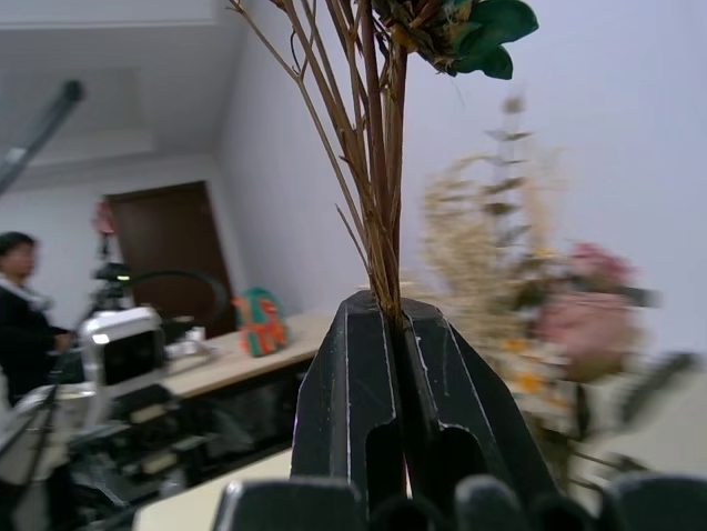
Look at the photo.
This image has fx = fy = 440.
From this vantage point, how far off is the spot at pixel (494, 46)?
around 0.095 m
please estimate depth for the spot at pixel (119, 352)
around 0.271 m
Does the spot at pixel (114, 388) appear closer to the camera than the spot at pixel (250, 487) in this picture? Reply YES or NO.
NO
Work out how far the spot at pixel (504, 28) is from the camera's viewpoint.
around 0.093 m
Which is at a greater distance from the camera, the spot at pixel (309, 427) or the spot at pixel (99, 432)?
the spot at pixel (99, 432)
how far is it the spot at pixel (99, 432) to the spot at pixel (494, 46)
around 0.306 m
Q: distance between the spot at pixel (250, 487) and the spot at pixel (309, 427)?
around 0.016 m
Q: distance between the spot at pixel (504, 28) and the spot at pixel (114, 388)?
around 0.288 m
